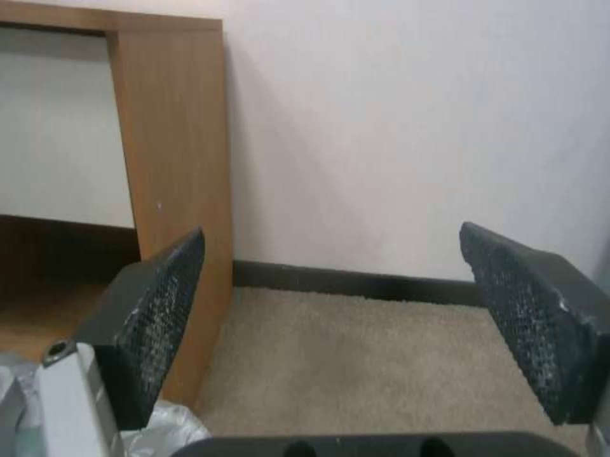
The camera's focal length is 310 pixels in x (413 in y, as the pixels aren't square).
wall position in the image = (x=412, y=127)
